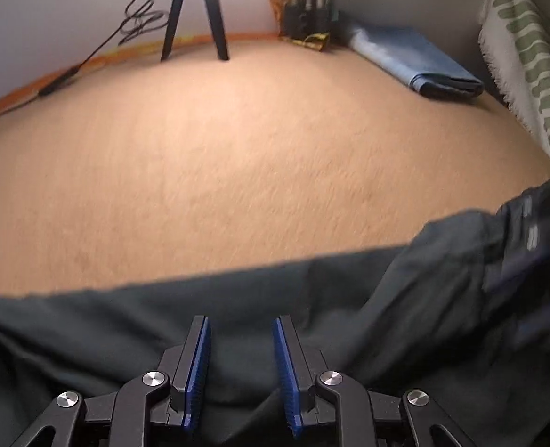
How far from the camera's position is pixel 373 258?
154mm

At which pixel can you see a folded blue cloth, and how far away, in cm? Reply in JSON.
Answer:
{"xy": [417, 61], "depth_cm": 41.5}

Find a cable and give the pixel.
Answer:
(139, 20)

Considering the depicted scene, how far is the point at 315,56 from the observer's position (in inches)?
15.47

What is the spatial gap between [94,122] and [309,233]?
9.24 inches

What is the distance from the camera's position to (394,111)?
31.5 centimetres

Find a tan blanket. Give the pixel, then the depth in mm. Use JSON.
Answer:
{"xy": [224, 162], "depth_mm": 215}

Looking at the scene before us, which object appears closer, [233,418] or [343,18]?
[233,418]

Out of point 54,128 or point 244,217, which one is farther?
point 54,128

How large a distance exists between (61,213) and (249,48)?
1.168ft

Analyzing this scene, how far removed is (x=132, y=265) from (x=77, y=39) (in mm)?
440

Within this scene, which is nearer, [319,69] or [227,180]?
[227,180]

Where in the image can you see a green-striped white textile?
[530, 62]

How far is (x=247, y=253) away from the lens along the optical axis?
170 millimetres

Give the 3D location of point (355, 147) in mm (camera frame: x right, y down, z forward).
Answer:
(74, -70, 252)

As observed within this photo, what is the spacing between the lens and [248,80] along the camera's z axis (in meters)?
0.308

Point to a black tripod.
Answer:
(212, 1)

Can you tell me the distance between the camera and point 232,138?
9.19 inches

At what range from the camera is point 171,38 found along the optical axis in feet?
1.059

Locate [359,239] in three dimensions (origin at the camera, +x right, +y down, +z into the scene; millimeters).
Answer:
(56, 10, 187)

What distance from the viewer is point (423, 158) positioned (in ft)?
0.862

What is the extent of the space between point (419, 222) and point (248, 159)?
0.463 ft
